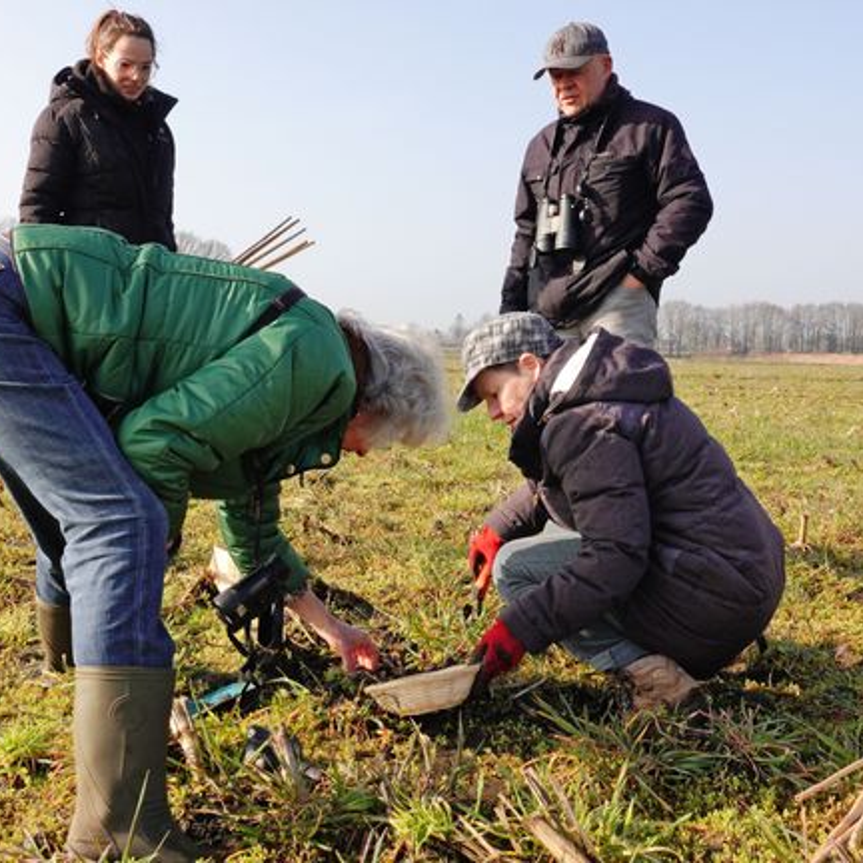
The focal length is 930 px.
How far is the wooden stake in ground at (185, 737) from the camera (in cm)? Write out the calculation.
Endpoints: (174, 699), (200, 779)
Real size ≈ 23.8 cm
Size in the image = √((200 - 174)² + (779 - 699)²) = 84 px
Depth = focal length · real size / size in the image = 930 · 23.8 / 84 = 263.5 cm
